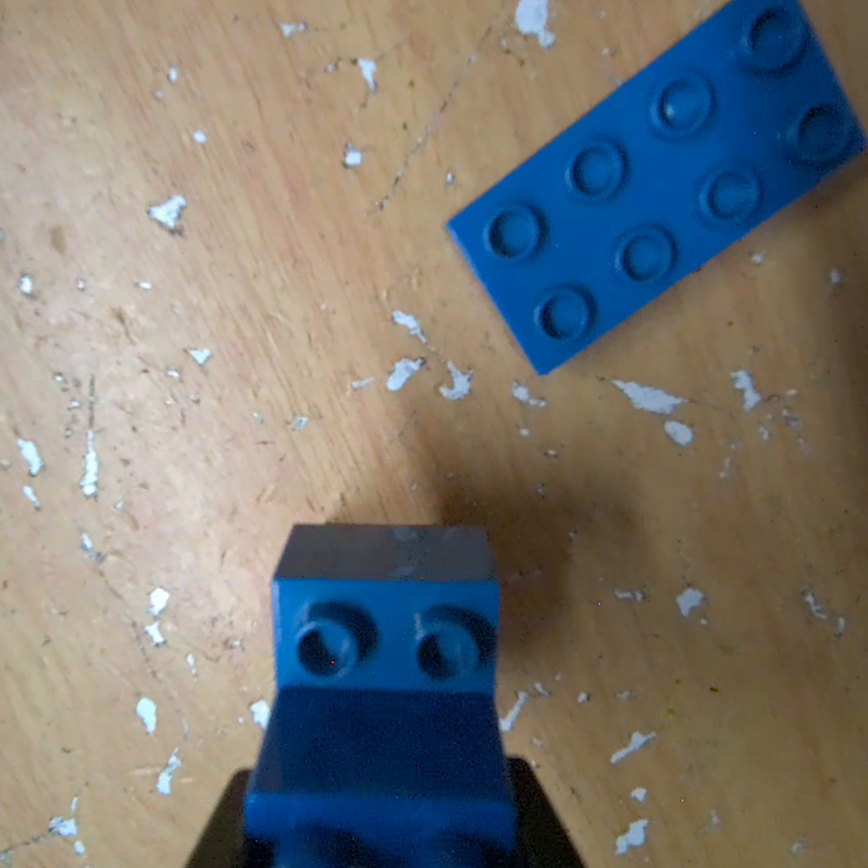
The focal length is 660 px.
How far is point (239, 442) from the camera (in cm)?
13.8
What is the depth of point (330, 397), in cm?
13.5
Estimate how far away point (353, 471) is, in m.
0.138
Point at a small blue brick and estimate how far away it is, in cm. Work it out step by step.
Pixel: (376, 854)
Opposite edges: (253, 772), (509, 772)
Span in the image = 509 − 253 = 256 px
Physical span ≈ 3.1 cm
Depth = focal length × physical span / span in the image = 660 × 3.1 / 256 = 8.0 cm
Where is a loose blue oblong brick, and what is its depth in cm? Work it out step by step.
Pixel: (659, 168)
Opposite edges: (607, 98), (719, 253)
Span in the image = √((719 − 607)² + (253 − 98)²) = 191 px
Physical span ≈ 2.9 cm
Depth = focal length × physical span / span in the image = 660 × 2.9 / 191 = 10.0 cm
